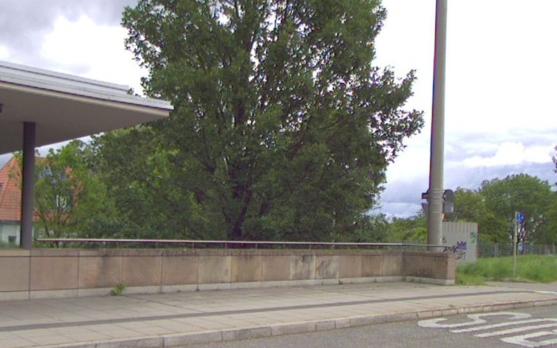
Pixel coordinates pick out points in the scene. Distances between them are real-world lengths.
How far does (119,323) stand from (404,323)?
518 cm

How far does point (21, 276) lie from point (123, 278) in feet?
7.14

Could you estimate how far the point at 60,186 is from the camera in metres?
34.9

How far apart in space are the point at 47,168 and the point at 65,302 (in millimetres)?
26760

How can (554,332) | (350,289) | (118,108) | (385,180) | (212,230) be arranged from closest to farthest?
1. (118,108)
2. (554,332)
3. (350,289)
4. (212,230)
5. (385,180)

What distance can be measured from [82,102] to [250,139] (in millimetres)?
8512

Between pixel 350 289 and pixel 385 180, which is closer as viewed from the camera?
pixel 350 289

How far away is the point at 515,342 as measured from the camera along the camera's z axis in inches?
400

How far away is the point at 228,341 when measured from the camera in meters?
8.68

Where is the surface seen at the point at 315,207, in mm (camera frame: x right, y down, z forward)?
(1273, 1181, 23401)

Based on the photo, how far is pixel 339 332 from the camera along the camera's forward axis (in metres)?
10.1

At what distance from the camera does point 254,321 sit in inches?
383

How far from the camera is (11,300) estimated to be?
1058cm

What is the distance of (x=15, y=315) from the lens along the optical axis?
8.88 metres

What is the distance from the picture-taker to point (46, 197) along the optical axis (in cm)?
3685

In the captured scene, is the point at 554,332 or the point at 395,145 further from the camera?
the point at 395,145

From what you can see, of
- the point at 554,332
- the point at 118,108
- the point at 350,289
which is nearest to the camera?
the point at 118,108

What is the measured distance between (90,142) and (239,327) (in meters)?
13.0

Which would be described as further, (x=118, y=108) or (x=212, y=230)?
(x=212, y=230)

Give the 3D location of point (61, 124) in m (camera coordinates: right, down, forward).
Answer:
(-4.08, -0.92, 11.86)

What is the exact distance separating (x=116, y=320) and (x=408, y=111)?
48.9 ft

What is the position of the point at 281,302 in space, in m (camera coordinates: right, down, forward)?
(0.04, 2.34, 12.12)

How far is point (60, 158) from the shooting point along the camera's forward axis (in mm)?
35109
